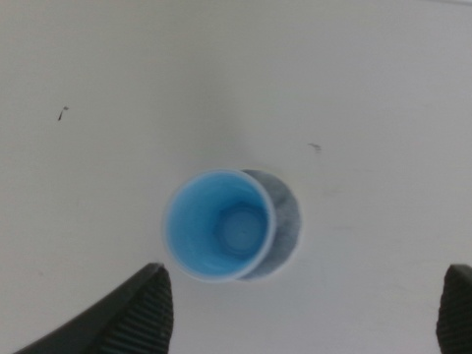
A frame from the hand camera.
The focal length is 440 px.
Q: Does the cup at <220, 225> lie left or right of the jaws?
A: left
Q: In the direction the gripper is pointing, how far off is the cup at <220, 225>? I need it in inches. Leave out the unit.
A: 8.8
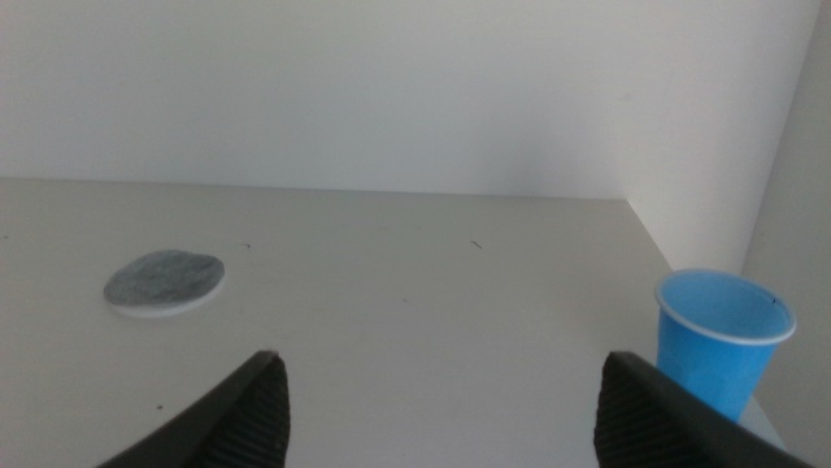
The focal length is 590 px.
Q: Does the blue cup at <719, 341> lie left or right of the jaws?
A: right
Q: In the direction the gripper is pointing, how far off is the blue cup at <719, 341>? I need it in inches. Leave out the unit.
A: 6.7
